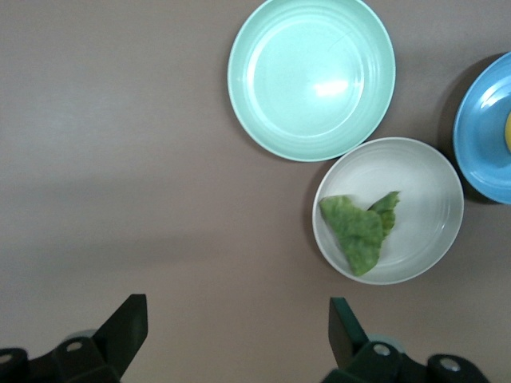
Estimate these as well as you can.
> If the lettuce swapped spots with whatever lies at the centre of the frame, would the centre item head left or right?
right
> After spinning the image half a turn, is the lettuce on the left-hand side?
yes
